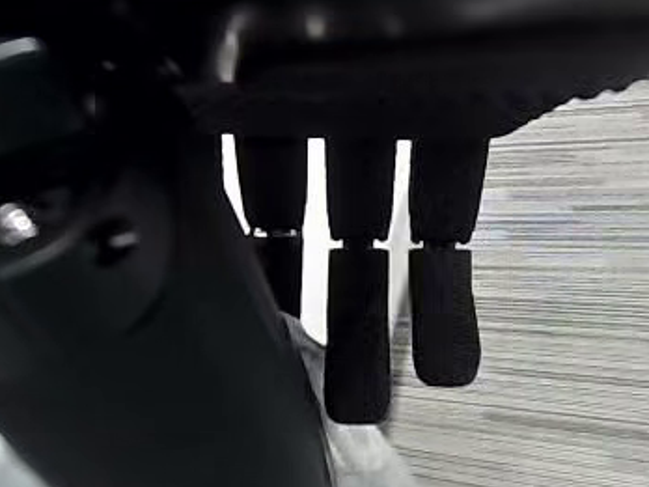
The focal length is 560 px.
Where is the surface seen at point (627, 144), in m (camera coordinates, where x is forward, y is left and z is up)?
(0.920, -0.487, 0.156)

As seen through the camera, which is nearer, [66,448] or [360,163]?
[66,448]

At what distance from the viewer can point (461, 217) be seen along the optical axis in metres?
0.133

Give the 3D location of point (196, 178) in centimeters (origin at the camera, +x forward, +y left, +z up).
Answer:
(5.5, 1.2, 0.6)

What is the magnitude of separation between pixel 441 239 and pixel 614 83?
0.061 metres

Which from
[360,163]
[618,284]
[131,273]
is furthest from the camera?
[618,284]

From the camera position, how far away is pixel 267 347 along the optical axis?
62 millimetres

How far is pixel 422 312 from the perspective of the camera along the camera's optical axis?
13.5cm

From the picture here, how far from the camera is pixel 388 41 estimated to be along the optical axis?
0.064 m

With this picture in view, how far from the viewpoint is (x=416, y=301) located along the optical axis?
0.136m

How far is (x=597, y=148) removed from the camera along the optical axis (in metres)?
0.940

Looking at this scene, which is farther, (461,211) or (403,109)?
(461,211)

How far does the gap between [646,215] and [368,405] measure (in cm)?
81.8

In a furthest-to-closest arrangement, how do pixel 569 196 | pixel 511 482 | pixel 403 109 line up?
pixel 569 196
pixel 511 482
pixel 403 109

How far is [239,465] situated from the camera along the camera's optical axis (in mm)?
62

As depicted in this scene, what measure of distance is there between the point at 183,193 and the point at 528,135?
1067mm

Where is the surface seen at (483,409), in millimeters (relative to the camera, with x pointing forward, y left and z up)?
(694, -203, -211)

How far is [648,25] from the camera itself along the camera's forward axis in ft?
0.223

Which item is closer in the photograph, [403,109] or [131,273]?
[131,273]

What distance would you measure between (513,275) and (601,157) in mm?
270

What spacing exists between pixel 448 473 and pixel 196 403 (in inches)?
26.54

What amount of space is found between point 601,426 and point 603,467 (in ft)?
0.160

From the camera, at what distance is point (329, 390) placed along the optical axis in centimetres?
13.2
